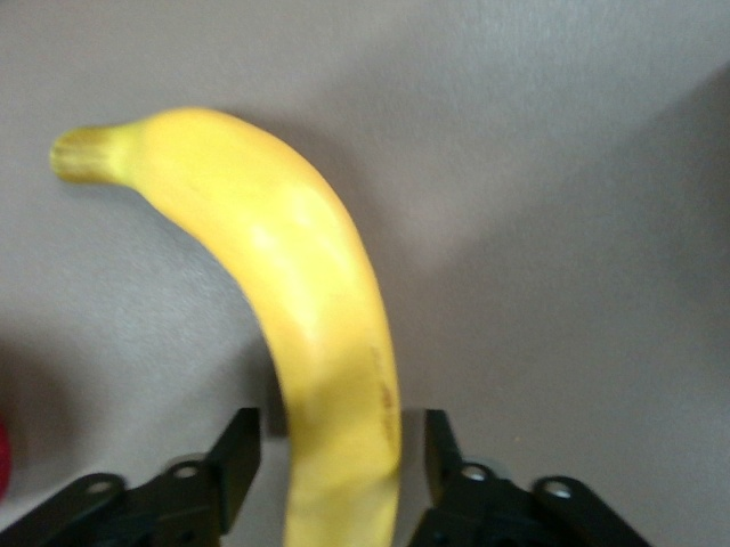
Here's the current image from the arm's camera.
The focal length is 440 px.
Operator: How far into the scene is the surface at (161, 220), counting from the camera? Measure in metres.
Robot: 0.152 m
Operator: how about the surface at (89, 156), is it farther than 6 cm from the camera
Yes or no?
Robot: yes
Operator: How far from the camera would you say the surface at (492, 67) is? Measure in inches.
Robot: 5.7 in
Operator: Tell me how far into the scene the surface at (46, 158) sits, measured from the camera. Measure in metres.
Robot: 0.148 m
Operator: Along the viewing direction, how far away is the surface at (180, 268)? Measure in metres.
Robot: 0.155 m
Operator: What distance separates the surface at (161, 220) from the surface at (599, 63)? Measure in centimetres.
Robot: 15.7 cm
